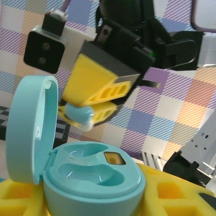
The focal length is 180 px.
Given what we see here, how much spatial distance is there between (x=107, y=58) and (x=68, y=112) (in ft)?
0.18

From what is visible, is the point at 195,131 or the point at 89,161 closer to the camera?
the point at 89,161

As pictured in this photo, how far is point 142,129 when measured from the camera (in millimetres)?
743

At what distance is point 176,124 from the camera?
2.391ft

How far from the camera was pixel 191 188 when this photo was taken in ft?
0.22

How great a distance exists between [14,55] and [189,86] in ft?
2.36

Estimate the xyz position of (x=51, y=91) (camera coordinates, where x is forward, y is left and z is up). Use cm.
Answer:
(8.4, 2.7, 0.8)

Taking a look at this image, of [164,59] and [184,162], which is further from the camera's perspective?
[184,162]

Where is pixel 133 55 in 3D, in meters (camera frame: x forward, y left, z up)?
(0.172, -0.024, 0.050)

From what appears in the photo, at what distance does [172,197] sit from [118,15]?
0.707ft

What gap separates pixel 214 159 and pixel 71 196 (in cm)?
41.1

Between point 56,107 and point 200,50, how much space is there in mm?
258

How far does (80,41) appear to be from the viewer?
198 millimetres

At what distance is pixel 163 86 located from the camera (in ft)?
2.30

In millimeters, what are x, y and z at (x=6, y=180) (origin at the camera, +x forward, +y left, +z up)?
(66, 40, -29)

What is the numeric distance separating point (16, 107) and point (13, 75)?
0.80 m

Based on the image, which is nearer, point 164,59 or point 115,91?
point 115,91

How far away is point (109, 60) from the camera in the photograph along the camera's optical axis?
0.14m

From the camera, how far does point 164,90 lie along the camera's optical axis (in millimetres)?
705

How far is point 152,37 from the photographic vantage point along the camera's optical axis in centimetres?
25.4

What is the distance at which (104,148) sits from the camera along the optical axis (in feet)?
0.31

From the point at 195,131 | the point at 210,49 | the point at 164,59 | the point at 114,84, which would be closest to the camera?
the point at 114,84

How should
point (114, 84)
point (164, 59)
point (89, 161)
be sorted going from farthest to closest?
point (164, 59)
point (114, 84)
point (89, 161)
